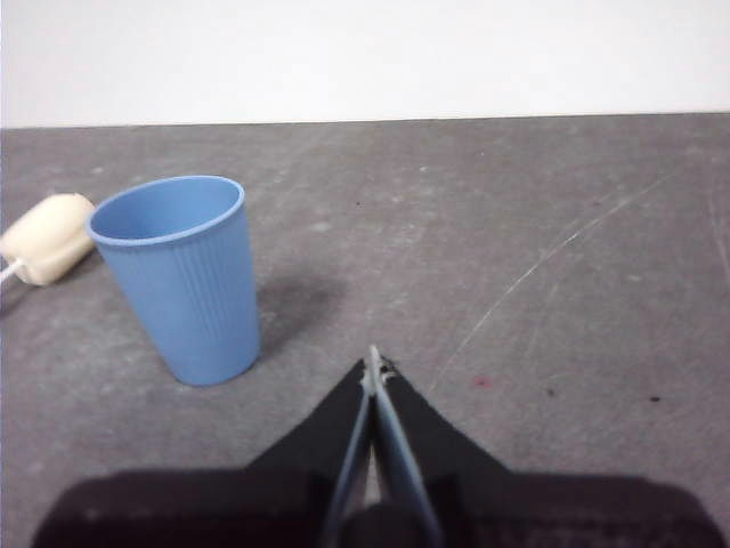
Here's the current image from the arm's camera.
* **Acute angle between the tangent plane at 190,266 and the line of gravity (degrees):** 6
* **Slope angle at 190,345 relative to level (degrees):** 83
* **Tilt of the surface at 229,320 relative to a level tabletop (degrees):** 82
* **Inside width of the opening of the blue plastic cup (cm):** 7.8
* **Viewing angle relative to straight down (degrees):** 57
